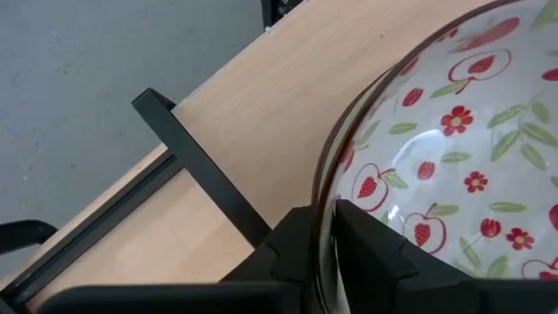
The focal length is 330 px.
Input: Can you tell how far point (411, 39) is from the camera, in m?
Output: about 0.172 metres
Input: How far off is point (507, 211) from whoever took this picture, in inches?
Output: about 4.7 inches
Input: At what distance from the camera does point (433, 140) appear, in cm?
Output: about 11.9 centimetres
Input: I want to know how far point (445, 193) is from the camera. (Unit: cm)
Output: about 12.1 centimetres
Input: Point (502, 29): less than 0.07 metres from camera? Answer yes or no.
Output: no
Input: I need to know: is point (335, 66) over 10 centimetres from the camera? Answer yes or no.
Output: yes
